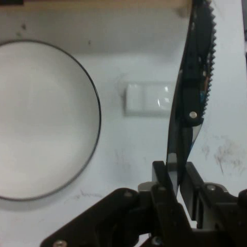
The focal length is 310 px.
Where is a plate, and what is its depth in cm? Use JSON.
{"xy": [21, 118], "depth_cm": 36.7}
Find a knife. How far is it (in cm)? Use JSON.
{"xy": [193, 87], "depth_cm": 14.7}
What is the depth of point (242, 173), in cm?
35.1
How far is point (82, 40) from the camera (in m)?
0.380
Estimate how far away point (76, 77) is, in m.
0.356
